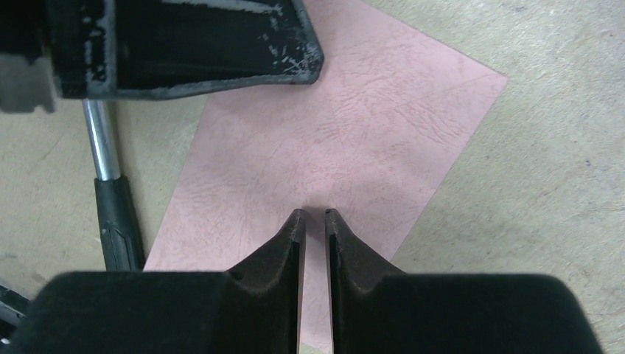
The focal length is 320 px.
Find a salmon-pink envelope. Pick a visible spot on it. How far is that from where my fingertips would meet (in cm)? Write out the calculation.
Where the fingertips would meet: pixel (314, 238), depth ≈ 14.8 cm
Salmon-pink envelope: pixel (348, 143), depth ≈ 14.3 cm
Ahead = object depth − fingertip depth = 14.3 − 14.8 = -0.5 cm
Right of the fingertips ≈ 1.5 cm
Down from the fingertips ≈ -4.3 cm
Straight-line distance = √(ahead² + right² + down²) = √((-0.5)² + 1.5² + (-4.3)²) = 4.6 cm
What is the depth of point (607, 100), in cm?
12.9
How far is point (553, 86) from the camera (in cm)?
12.9
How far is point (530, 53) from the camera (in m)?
0.13
